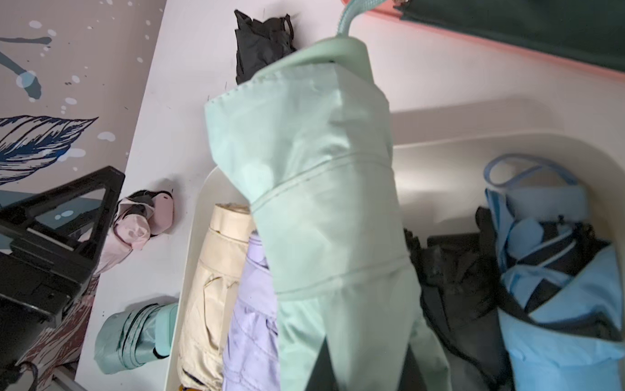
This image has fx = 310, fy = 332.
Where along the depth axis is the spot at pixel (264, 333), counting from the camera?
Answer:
Approx. 24.3 cm.
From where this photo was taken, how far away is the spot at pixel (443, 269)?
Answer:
Approx. 20.1 cm.
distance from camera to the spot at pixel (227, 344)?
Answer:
Approx. 25.6 cm.
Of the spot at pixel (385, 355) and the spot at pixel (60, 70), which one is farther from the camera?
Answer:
The spot at pixel (60, 70).
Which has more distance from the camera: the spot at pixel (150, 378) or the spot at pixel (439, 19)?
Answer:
The spot at pixel (150, 378).
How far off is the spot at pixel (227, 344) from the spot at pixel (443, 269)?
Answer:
Approx. 17.0 cm.
